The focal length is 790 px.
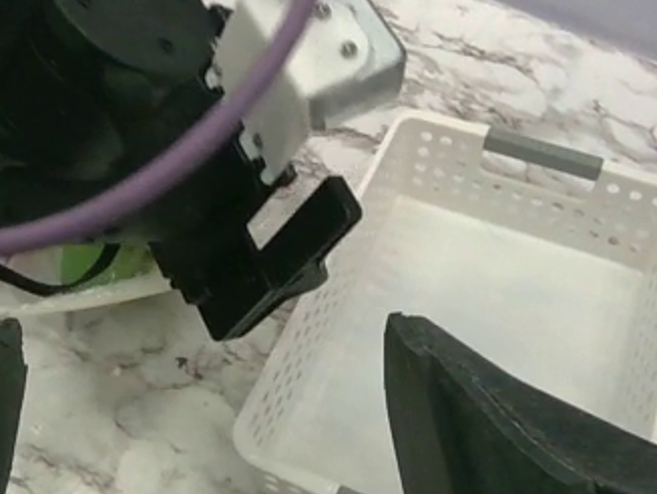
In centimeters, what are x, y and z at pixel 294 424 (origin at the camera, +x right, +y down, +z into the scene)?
(-2.3, 11.7, 52.1)

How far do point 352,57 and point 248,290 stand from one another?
120 mm

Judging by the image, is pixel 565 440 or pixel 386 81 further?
pixel 386 81

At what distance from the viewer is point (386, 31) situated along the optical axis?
0.282m

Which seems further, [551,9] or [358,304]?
[551,9]

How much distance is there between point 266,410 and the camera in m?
0.464

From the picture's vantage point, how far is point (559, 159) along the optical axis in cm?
56.2

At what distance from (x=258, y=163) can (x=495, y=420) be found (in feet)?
0.729

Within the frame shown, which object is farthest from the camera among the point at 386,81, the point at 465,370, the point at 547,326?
the point at 547,326

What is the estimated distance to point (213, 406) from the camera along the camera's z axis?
52.6 centimetres

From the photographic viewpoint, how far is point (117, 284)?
471 mm

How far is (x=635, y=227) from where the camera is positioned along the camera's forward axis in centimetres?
57.5

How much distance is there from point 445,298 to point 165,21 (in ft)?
1.271

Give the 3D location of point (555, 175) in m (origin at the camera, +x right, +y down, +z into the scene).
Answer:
(0.158, -0.050, 0.574)

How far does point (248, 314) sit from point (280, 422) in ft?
0.594

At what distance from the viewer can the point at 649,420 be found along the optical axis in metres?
0.450

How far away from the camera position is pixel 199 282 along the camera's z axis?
0.352 metres

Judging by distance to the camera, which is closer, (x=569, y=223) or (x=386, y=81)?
(x=386, y=81)

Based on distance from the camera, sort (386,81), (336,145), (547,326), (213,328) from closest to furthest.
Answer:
1. (386,81)
2. (213,328)
3. (547,326)
4. (336,145)

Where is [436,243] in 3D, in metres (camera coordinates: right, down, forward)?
(0.081, -0.002, 0.614)

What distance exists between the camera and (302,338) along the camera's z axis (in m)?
0.497

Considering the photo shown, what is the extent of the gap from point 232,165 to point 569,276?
36.6 centimetres

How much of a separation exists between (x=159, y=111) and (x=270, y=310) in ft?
0.514
